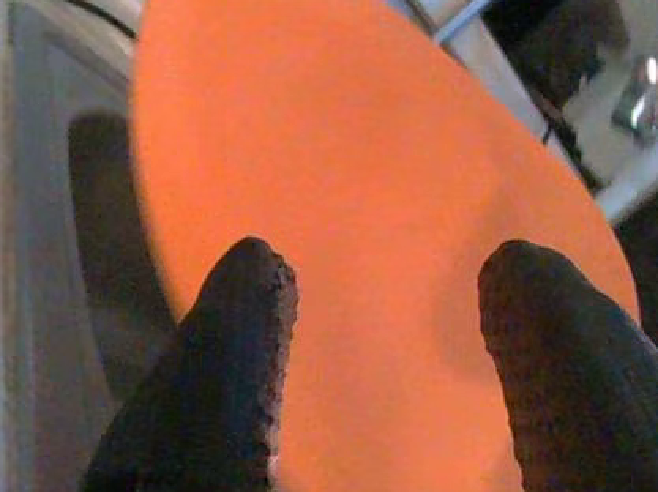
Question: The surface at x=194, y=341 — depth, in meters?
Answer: ~0.074 m.

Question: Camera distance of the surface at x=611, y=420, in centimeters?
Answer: ~6.3 cm.

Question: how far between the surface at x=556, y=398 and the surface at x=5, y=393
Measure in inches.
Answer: ~5.9 in.

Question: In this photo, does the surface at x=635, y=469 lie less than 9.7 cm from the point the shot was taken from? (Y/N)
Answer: Y.

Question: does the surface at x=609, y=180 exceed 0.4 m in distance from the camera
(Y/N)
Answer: Y.

